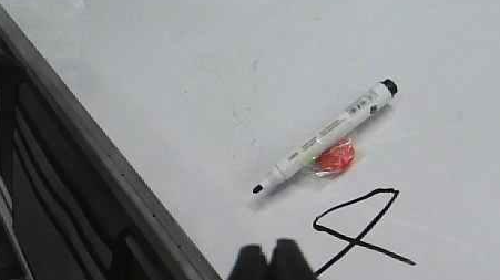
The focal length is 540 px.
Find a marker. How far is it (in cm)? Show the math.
Location: (377, 96)
Opposite edges: (256, 193), (394, 84)
Apparent size = √((394 - 256)² + (193 - 84)²) = 176 px
Real size ≈ 13.4 cm
Depth = focal length · real size / apparent size = 540 · 13.4 / 176 = 41.1 cm
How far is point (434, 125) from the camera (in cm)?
39.0
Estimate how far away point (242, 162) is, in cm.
44.0
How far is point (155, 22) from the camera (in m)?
0.60
